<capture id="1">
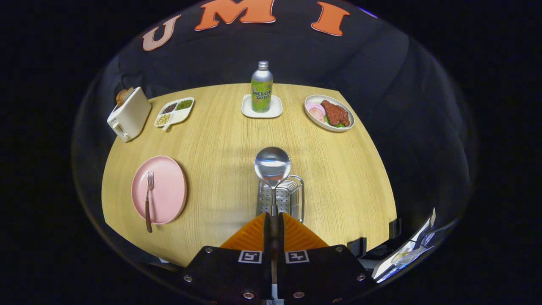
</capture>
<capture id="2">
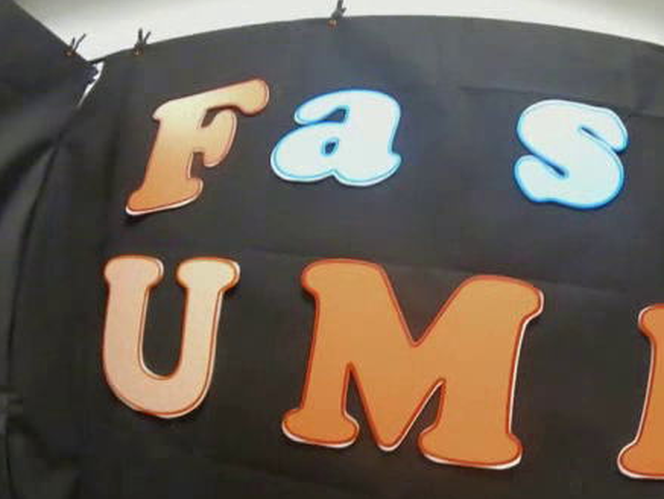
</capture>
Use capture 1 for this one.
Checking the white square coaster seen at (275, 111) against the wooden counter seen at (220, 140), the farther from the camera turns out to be the white square coaster.
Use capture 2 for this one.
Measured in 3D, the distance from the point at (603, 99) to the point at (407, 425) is 70.2 centimetres.
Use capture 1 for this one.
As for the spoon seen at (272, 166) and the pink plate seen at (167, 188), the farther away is the pink plate.
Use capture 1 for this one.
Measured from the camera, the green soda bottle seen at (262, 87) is 32.2 centimetres away.
